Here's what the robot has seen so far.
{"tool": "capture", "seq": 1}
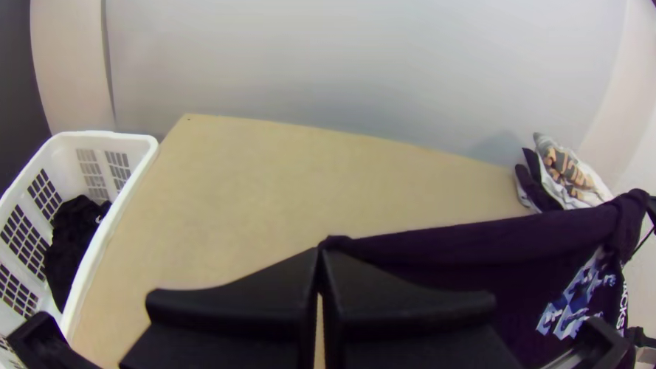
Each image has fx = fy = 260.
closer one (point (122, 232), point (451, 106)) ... point (122, 232)
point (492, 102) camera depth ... 647 mm
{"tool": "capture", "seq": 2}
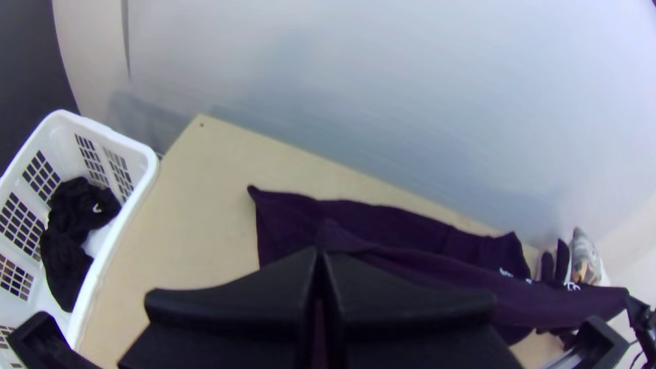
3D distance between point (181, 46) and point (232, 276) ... 526 mm
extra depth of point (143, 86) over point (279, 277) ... 509 mm
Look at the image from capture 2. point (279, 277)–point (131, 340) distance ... 322 mm
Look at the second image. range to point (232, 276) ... 305 mm
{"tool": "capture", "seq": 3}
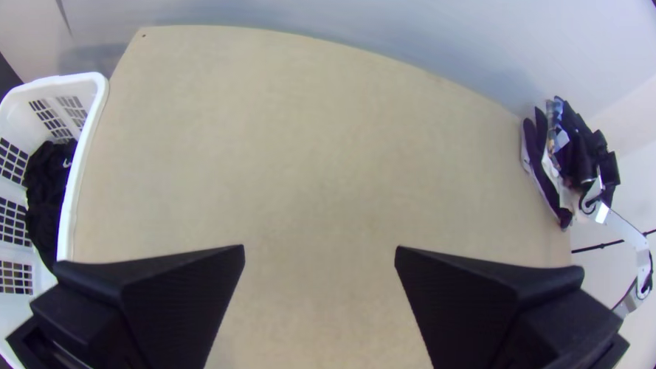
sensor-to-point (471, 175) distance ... 426 mm
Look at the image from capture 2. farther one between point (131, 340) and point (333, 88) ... point (333, 88)
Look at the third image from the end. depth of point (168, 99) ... 627 mm
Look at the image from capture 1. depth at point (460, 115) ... 685 mm
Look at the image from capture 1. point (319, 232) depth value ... 361 mm
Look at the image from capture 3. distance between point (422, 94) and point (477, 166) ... 177 mm
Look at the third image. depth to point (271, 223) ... 297 mm
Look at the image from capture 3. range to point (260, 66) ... 357 mm
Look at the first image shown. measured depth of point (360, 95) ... 653 mm
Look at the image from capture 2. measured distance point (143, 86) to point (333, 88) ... 577 mm
